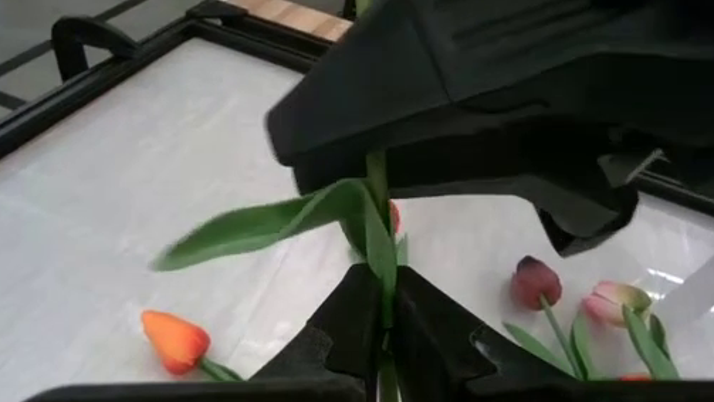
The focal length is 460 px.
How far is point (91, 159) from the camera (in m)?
0.408
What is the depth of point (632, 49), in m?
0.069
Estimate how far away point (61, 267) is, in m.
0.330
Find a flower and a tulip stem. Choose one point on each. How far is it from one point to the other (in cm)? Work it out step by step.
Flower: at (180, 340), depth ≈ 27.7 cm
Tulip stem: at (545, 306), depth ≈ 35.2 cm
Gap across the image ≈ 25.4 cm
Depth gap = 35.2 − 27.7 = 7.5 cm
Straight-line distance = √(gap across the image² + depth gap²) = √(25.4² + 7.5²) = 26.5 cm
